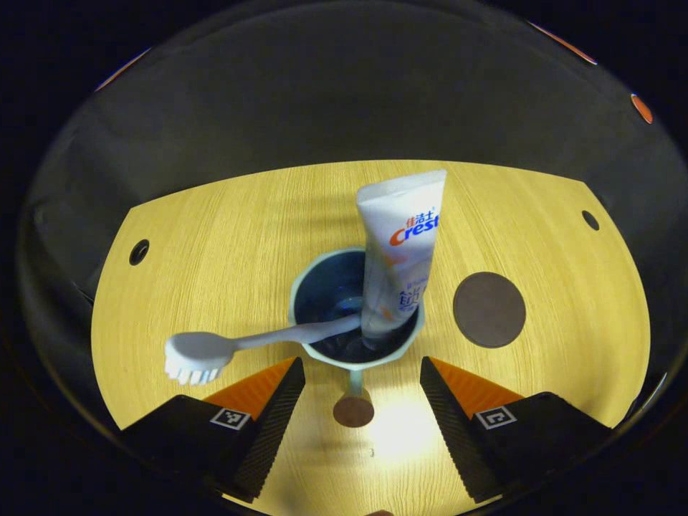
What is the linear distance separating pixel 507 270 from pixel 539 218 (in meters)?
0.17

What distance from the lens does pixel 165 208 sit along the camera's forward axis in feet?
1.11

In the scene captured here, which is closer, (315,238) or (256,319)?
(256,319)

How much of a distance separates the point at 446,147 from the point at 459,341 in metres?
0.33

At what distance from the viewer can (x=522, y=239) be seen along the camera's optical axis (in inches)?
10.10

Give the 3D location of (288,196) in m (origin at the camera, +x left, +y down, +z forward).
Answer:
(0.082, -0.102, 0.320)

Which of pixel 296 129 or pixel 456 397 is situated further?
pixel 296 129

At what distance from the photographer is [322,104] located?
0.785ft

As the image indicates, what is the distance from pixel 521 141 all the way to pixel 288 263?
0.45 m

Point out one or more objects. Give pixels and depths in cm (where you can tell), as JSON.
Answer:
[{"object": "white toothpaste tube", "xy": [400, 244]}, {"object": "dark round coaster", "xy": [489, 309], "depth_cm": 20.2}, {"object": "round wooden knob", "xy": [353, 411]}, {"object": "wooden desktop", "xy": [221, 229], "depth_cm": 29.4}, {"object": "pale green cup", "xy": [322, 275]}, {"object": "white toothbrush", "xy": [236, 344]}]

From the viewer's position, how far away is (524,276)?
0.22 metres

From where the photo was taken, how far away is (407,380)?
177mm

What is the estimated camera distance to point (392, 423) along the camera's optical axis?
0.513 feet

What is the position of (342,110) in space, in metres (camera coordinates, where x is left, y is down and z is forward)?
(0.006, -0.227, 0.251)

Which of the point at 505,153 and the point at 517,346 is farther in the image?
the point at 505,153

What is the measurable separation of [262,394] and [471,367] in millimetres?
188

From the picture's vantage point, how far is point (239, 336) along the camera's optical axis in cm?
21.1

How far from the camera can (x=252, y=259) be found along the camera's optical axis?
0.26 meters
